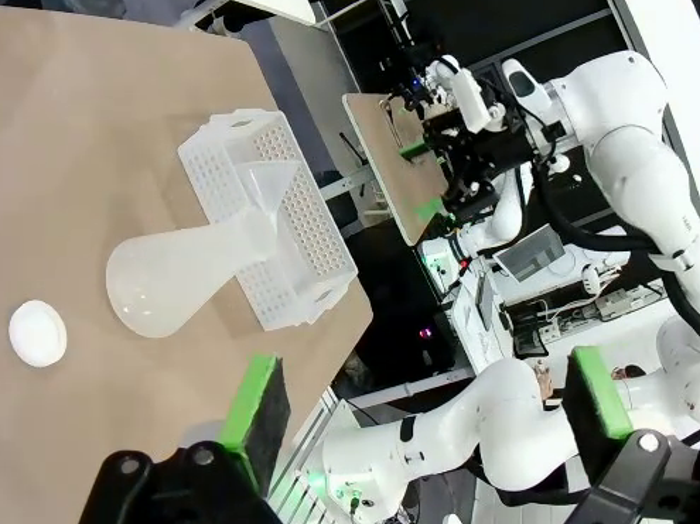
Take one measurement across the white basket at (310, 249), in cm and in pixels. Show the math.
True span ≈ 29.1 cm
Edges: (220, 114), (317, 318)
Span in pixels = sqrt((317 - 220)^2 + (318 - 114)^2) = 226 px
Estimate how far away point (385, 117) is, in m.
2.121
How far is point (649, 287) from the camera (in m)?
4.368
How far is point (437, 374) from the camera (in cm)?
202.0
